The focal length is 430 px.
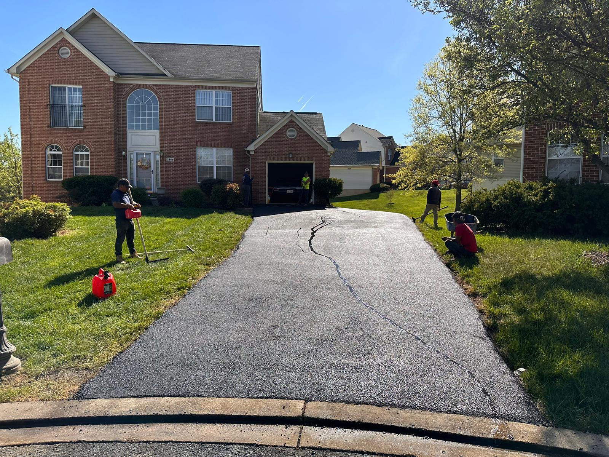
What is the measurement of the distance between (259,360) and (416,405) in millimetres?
1631

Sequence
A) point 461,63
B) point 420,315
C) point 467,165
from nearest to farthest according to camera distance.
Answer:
1. point 420,315
2. point 461,63
3. point 467,165

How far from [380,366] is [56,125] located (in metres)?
21.8

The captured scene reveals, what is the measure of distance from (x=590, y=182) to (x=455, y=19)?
20.8ft

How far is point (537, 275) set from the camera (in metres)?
7.16

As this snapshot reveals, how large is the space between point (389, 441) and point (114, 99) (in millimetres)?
21947

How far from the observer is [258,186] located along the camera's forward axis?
68.9ft

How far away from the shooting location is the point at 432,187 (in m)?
14.3

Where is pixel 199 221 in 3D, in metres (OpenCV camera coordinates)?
(-3.44, -0.24, 14.14)

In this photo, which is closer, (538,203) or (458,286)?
(458,286)

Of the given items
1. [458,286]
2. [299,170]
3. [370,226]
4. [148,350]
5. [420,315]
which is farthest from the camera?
[299,170]

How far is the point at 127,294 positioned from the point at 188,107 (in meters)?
17.0

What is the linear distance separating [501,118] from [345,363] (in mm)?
7699

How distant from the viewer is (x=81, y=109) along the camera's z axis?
20.9 meters

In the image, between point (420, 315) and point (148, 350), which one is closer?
point (148, 350)

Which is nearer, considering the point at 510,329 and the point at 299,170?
the point at 510,329

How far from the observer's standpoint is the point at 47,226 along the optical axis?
426 inches

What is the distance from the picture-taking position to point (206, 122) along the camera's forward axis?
71.3 feet

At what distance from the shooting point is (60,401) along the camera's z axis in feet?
12.3

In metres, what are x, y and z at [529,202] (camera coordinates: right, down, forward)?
(5.89, -0.69, 11.31)

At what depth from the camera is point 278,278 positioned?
7531 mm

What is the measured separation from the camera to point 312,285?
7160 mm

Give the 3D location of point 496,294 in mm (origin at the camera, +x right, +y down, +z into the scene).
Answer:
(2784, 963, 6254)
